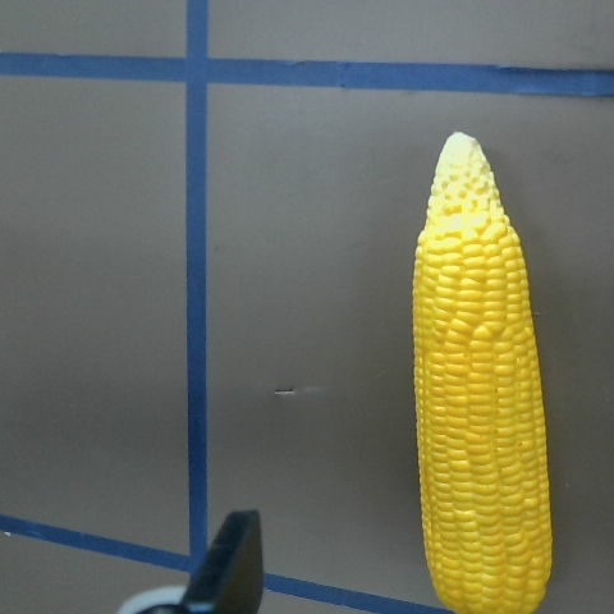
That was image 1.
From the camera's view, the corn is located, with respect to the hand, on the right.
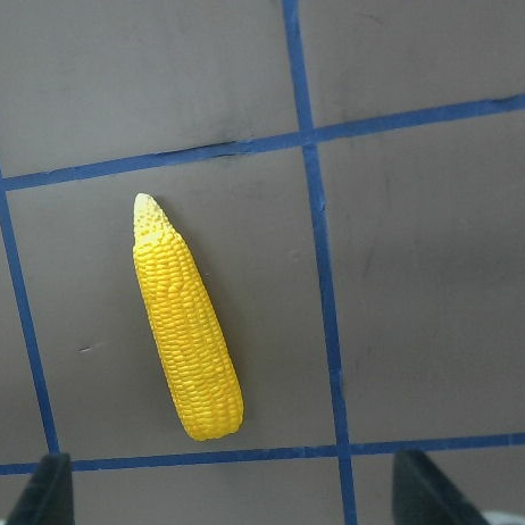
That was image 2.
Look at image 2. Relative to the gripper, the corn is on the left.
